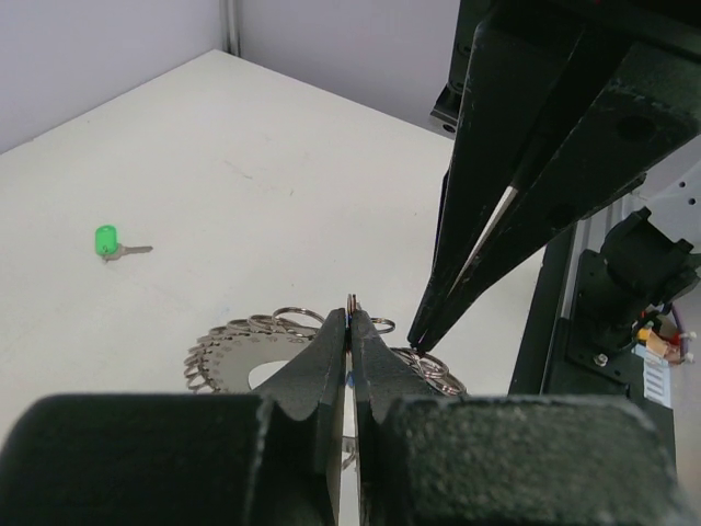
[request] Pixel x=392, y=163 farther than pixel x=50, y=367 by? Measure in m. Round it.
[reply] Roughly 0.28 m.
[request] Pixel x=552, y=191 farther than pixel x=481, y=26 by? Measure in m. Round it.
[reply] Roughly 0.02 m.
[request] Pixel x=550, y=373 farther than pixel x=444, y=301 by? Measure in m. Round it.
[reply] Roughly 0.31 m.
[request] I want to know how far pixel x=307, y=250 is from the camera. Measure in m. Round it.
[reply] Roughly 0.53 m.
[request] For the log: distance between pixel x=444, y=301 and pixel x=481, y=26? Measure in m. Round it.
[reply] Roughly 0.09 m.
